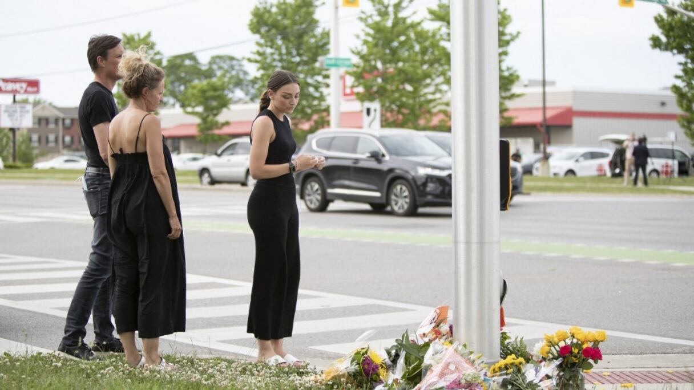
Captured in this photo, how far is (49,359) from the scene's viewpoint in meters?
6.12

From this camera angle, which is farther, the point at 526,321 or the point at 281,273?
the point at 526,321

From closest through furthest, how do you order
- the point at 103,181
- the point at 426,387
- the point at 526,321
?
1. the point at 426,387
2. the point at 103,181
3. the point at 526,321

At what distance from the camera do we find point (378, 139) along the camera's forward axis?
21.3 metres

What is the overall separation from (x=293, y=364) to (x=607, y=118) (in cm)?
6084

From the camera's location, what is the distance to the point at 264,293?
20.7 feet

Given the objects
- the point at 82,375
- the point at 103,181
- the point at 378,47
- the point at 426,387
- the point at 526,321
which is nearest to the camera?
the point at 426,387

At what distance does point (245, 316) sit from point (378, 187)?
12159mm

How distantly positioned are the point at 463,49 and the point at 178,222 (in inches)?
79.4

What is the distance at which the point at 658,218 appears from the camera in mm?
20156

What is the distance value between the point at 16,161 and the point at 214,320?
65.2 m

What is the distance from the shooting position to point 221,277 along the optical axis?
11352mm

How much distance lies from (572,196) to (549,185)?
15.8 ft

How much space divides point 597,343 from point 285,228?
2.03 metres

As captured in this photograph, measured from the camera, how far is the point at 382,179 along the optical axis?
20750 mm

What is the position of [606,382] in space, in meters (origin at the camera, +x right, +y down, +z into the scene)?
(1.52, 1.10, 5.91)

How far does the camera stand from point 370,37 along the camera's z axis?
5178 centimetres

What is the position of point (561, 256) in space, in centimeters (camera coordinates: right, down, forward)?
(285, 81, 1338)

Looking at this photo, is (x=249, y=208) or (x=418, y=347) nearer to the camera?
(x=418, y=347)

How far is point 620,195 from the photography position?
94.6 ft

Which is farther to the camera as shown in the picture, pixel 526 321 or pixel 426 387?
pixel 526 321

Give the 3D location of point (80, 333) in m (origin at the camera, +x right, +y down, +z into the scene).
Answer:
(-1.76, 0.91, 6.65)

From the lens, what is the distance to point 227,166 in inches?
1362
